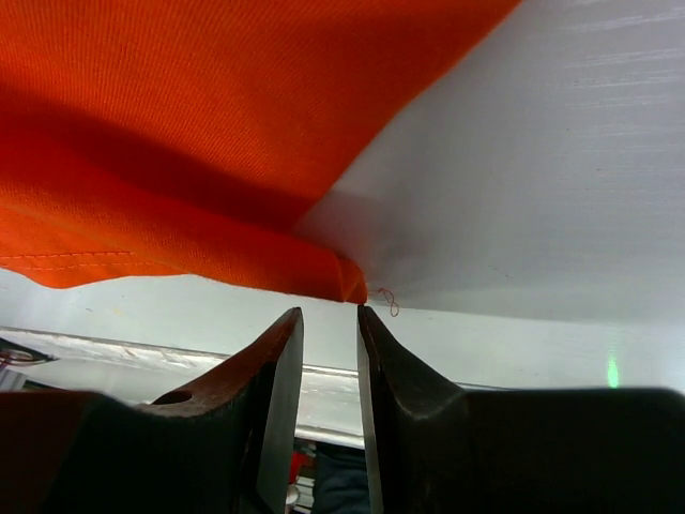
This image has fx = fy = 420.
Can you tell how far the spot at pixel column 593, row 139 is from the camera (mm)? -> About 74 millimetres from the camera.
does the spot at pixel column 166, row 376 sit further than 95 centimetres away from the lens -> No
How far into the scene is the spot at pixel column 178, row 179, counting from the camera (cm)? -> Estimated at 9.7 centimetres.
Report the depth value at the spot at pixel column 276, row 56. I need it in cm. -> Approximately 6.6 centimetres.
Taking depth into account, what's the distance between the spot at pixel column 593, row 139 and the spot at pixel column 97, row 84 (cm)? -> It's about 8.9 centimetres.
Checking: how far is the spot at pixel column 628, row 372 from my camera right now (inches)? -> That's 7.1 inches.
